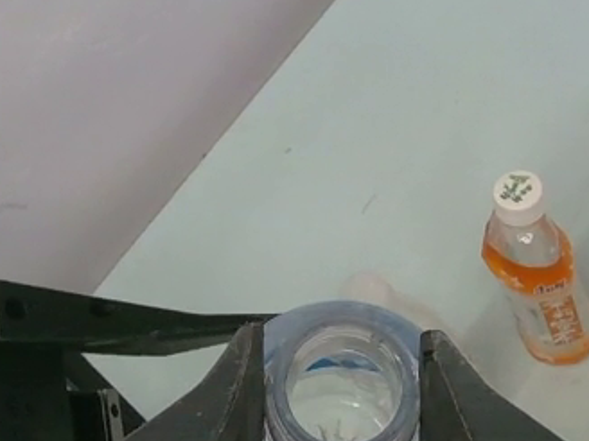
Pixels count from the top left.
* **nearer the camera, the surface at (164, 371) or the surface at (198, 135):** surface at (164, 371)
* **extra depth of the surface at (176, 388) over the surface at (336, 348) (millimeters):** 589
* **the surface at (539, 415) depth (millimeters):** 540
